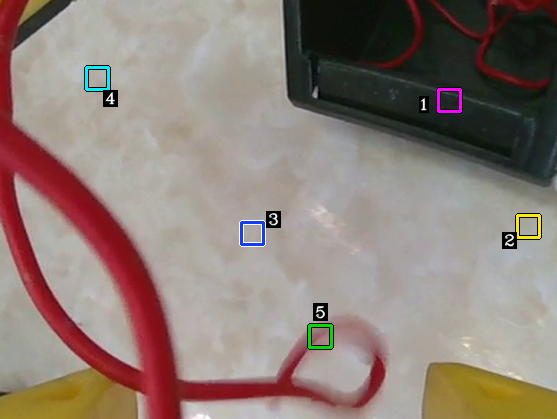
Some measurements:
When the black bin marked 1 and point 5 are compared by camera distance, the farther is point 5.
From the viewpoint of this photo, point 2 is 0.233 m away.
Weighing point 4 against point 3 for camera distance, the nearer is point 3.
